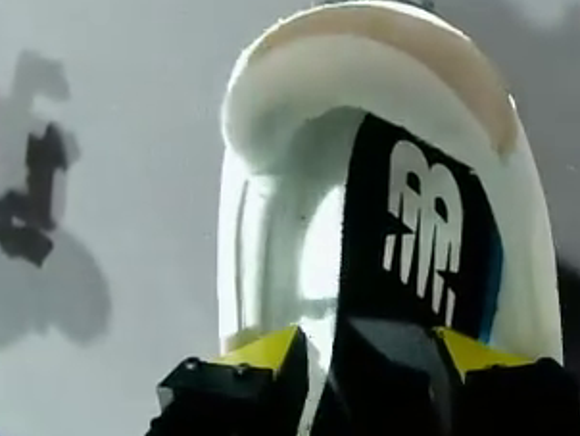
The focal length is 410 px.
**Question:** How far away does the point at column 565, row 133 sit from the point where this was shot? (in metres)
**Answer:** Along the camera's viewing axis, the point at column 565, row 133 is 0.141 metres out.

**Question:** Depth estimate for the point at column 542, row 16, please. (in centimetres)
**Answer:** The point at column 542, row 16 has a depth from the camera of 13.4 centimetres.

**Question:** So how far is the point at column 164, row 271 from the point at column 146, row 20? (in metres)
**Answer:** Taking depth into account, the point at column 164, row 271 and the point at column 146, row 20 are 0.130 metres apart.

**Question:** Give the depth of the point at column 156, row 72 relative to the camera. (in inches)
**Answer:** In this image, the depth of the point at column 156, row 72 is roughly 7.4 inches.

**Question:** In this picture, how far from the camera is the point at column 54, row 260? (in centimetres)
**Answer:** Relative to the camera, the point at column 54, row 260 sits at a depth of 23.3 centimetres.

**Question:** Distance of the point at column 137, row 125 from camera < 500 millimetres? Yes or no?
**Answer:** Yes

